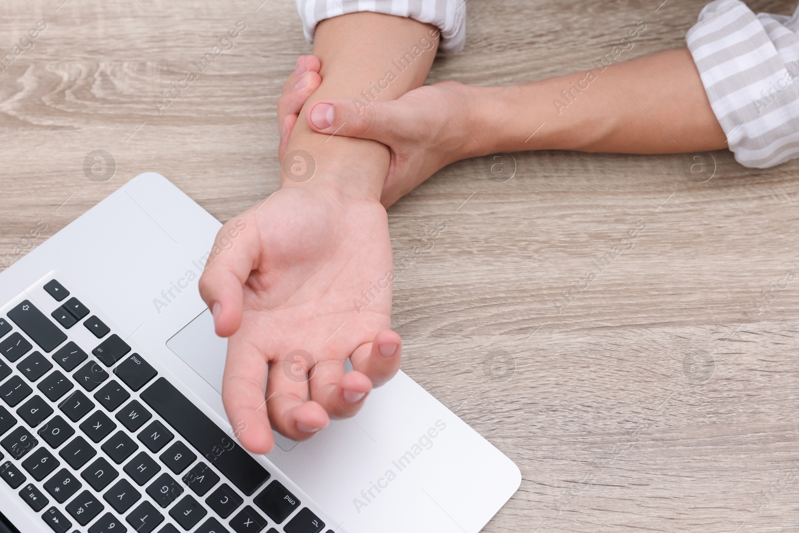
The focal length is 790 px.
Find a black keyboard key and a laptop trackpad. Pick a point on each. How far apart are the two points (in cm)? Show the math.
Black keyboard key: pixel (204, 436), depth ≈ 44.1 cm
Laptop trackpad: pixel (209, 357), depth ≈ 47.6 cm
Difference across the image ≈ 4.1 cm
Depth difference = 47.6 - 44.1 = 3.5 cm
Straight-line distance = √(difference across the image² + depth difference²) = √(4.1² + 3.5²) = 5.4 cm
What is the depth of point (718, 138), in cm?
56.9
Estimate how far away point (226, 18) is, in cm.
59.9
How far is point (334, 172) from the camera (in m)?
0.532
